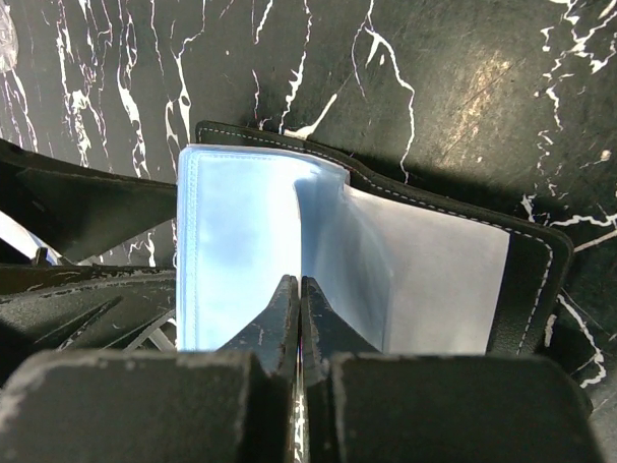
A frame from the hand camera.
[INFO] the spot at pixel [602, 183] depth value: 9.8 cm.
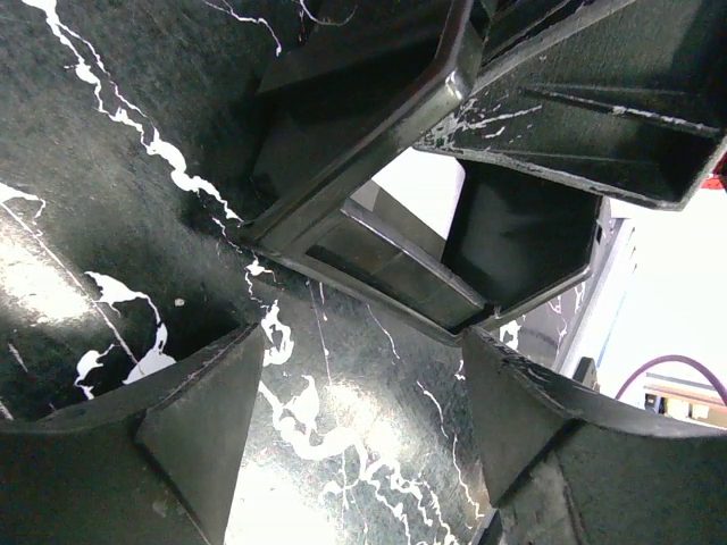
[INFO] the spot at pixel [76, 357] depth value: 11.3 cm.
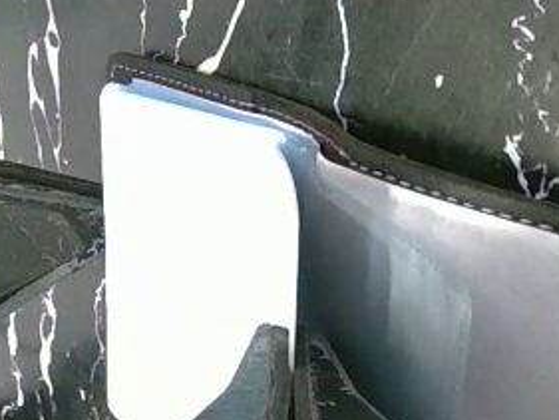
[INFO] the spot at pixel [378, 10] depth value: 13.8 cm.
